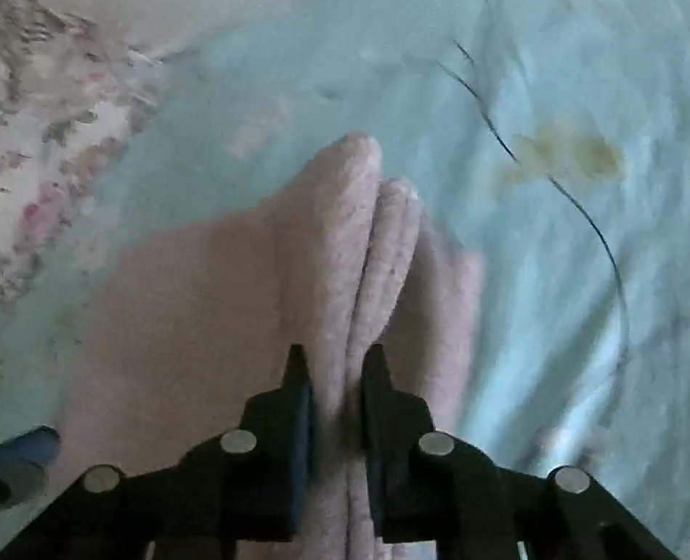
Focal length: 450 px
### does the spot at pixel x=37, y=119 sit closer to the lens than the pink garment seen at x=359, y=230 does
Answer yes or no.
no

### Checking: how far is the spot at pixel x=542, y=313 from the spot at pixel x=606, y=497?
103 mm

### Range to the spot at pixel x=131, y=112?
508 mm

### Which is closer to the camera if you compare the spot at pixel x=49, y=389 and the spot at pixel x=542, y=313?
the spot at pixel x=542, y=313

### I need to know which is nearer the camera, the spot at pixel x=405, y=218 or the spot at pixel x=423, y=142.
the spot at pixel x=405, y=218

### In the actual world, the spot at pixel x=131, y=112 is how far from the pink garment seen at x=359, y=230?
516 mm

### If I'm looking through this camera, how far away is the spot at pixel x=606, y=497?
64 mm

